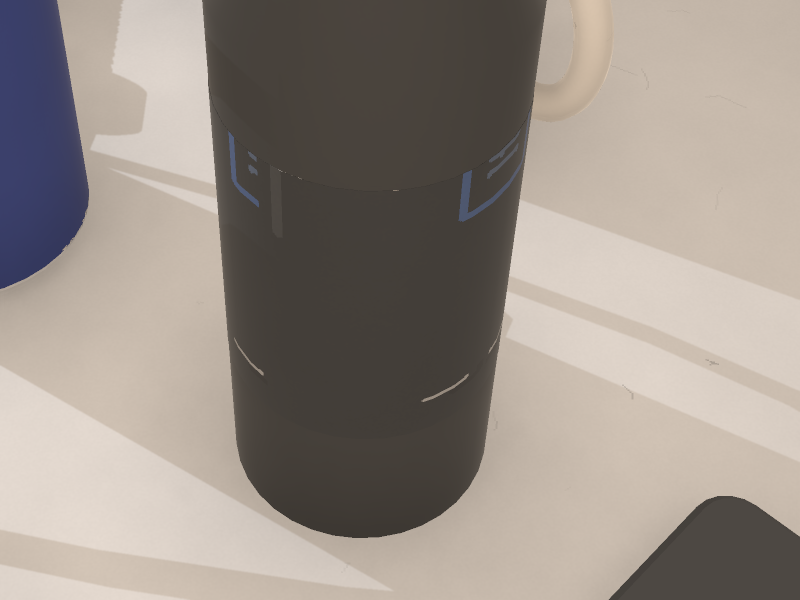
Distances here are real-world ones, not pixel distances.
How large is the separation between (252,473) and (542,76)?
163 millimetres

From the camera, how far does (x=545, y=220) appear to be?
0.423 metres

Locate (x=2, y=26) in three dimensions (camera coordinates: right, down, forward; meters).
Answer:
(-0.086, -0.059, 0.340)

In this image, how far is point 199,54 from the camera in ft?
1.509

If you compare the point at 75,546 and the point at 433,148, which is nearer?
the point at 433,148

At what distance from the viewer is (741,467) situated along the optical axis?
14.72 inches

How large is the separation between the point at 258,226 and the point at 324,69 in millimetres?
46

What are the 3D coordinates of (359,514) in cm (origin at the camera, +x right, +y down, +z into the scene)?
(-0.9, 4.8, 35.0)

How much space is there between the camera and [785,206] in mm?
429

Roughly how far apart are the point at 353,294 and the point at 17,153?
11.6cm

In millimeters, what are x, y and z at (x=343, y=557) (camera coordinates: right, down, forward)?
(-13, 58, 354)

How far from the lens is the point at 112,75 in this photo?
0.453 meters

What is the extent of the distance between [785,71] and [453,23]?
0.793ft

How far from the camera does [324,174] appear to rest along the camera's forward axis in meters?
0.268

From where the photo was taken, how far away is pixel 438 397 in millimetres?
323

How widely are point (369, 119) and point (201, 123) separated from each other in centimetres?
19.4

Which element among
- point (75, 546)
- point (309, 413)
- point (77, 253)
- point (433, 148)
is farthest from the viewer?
point (77, 253)

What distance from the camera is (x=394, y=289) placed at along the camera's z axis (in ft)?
0.951

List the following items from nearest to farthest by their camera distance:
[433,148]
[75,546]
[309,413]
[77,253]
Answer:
[433,148] < [309,413] < [75,546] < [77,253]

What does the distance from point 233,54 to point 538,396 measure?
0.154m

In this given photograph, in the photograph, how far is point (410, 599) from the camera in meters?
0.348

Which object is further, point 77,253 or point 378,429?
point 77,253

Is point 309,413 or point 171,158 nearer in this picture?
point 309,413
